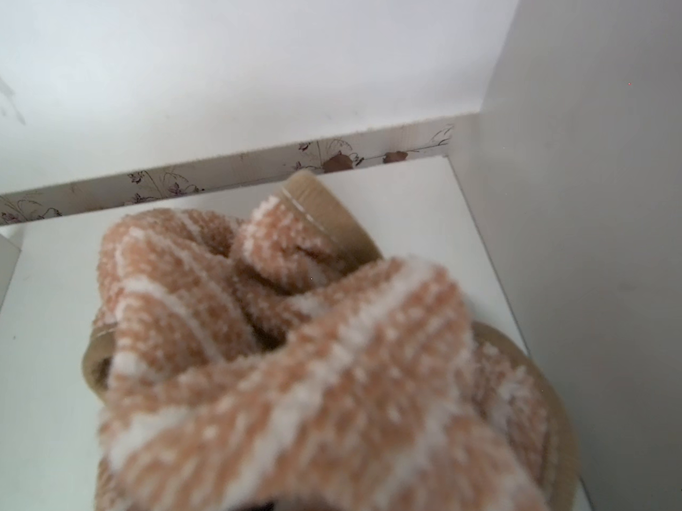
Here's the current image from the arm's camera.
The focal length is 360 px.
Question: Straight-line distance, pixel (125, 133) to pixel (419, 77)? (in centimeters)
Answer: 8.8 cm

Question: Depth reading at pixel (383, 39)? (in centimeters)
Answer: 9.3 cm

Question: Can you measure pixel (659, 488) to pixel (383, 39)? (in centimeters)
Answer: 10.8 cm

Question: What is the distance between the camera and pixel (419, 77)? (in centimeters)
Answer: 10.4 cm

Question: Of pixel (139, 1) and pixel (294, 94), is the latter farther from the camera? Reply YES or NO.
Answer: YES

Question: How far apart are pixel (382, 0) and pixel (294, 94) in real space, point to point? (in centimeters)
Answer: 3.1 cm

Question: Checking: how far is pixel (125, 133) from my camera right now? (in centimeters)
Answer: 10.1 cm

